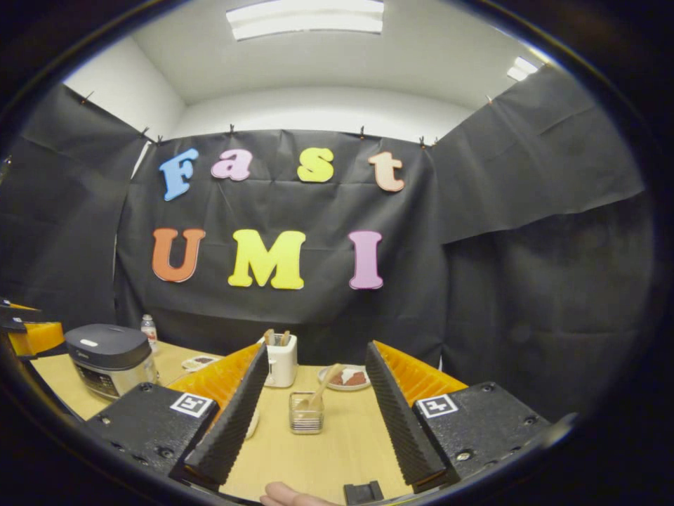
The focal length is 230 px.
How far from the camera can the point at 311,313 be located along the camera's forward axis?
3.188 ft

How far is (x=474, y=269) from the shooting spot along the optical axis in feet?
2.871

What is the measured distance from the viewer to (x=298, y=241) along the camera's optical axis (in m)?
1.041

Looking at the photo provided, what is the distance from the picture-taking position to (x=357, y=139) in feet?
3.925

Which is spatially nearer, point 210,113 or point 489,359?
point 489,359

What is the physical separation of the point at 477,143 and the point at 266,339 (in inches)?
50.85

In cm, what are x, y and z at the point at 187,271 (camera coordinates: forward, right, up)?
(90.4, -70.4, -9.8)

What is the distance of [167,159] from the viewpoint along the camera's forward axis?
0.968 m

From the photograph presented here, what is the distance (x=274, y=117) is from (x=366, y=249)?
1.546 meters

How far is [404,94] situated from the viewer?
171.1 cm

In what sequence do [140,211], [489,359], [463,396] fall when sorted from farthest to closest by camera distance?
[140,211] > [489,359] > [463,396]

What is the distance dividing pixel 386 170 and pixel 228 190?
2.799 ft

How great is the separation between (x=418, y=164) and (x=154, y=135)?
1743mm

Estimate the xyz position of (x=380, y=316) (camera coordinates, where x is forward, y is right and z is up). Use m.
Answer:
(1.029, 0.210, -0.341)

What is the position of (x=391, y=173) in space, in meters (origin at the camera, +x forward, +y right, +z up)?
(1.163, 0.309, 0.499)

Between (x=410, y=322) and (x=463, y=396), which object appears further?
(x=410, y=322)

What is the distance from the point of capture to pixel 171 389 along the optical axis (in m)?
0.060

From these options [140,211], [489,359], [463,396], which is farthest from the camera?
[140,211]

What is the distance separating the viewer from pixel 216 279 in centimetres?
93.2

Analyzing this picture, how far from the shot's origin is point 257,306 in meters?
0.946

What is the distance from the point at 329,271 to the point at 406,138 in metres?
1.114

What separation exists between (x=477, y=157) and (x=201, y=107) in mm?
2515

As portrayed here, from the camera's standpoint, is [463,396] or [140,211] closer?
[463,396]
